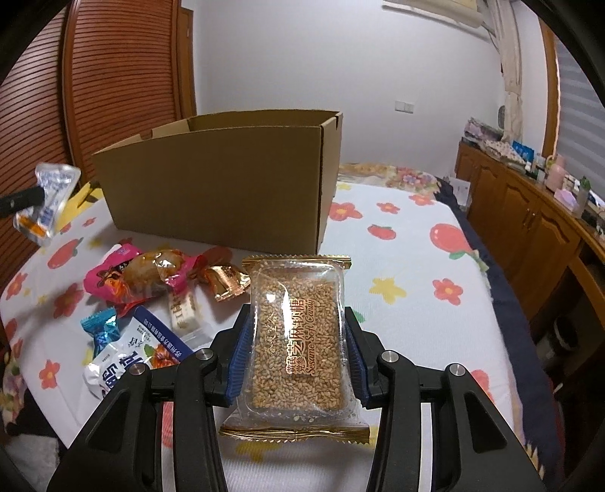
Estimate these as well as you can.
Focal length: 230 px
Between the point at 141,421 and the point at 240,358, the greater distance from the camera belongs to the point at 240,358.
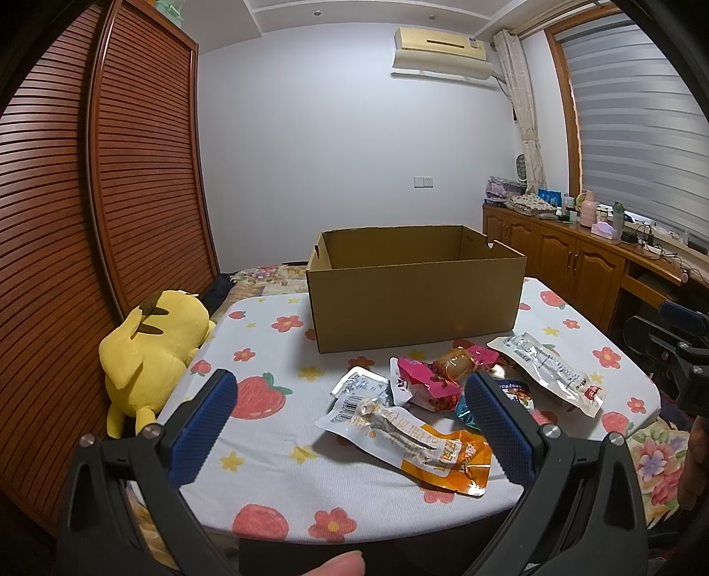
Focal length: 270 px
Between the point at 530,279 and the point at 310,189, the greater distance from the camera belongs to the point at 310,189.
